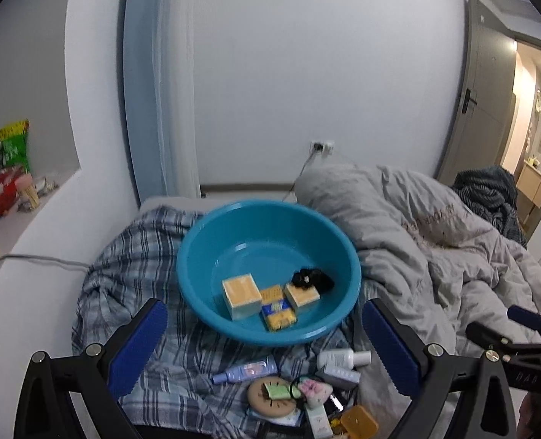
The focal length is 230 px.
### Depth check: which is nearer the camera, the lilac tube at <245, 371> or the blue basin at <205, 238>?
That's the lilac tube.

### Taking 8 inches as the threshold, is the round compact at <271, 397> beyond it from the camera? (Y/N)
Y.

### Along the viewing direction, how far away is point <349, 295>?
The depth is 0.37 metres.

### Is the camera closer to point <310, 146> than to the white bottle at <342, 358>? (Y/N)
N.

